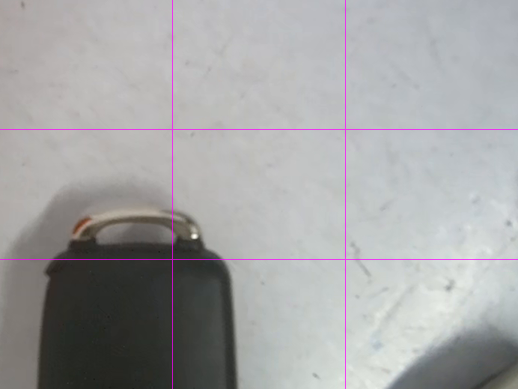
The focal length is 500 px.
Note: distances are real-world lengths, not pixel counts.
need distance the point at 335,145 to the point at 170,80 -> 0.032 metres
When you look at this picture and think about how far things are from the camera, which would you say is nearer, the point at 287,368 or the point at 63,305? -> the point at 63,305
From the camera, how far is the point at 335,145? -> 0.099 metres
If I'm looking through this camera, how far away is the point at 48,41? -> 0.084 metres
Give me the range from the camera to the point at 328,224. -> 0.099 metres
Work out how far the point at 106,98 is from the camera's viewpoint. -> 0.088 metres
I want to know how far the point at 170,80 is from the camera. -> 0.091 metres
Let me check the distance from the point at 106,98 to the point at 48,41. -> 0.014 metres
